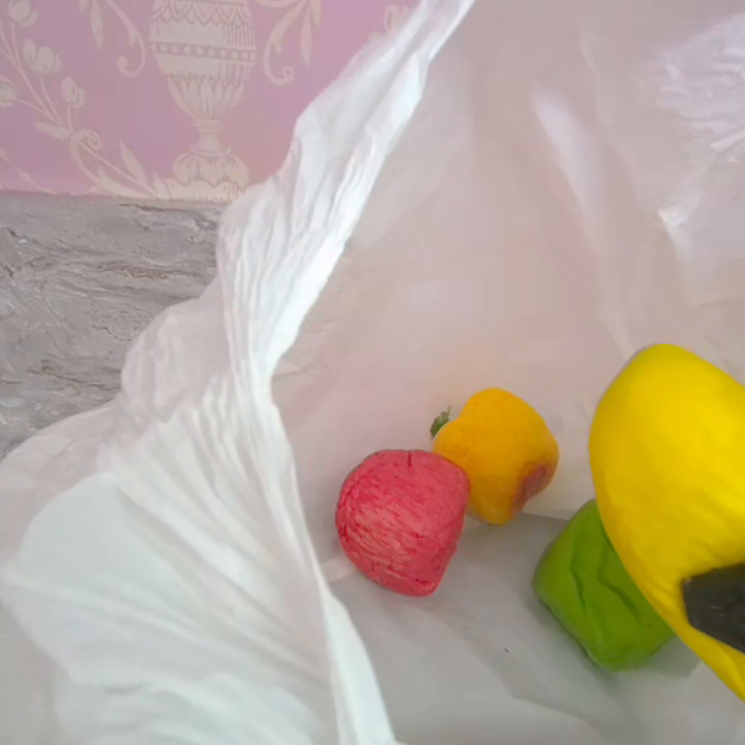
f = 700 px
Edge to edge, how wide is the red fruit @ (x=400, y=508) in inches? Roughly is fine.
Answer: 2 inches
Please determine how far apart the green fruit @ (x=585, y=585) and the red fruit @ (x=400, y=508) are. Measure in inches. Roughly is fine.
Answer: 4 inches
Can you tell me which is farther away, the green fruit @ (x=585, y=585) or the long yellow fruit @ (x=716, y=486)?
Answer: The green fruit
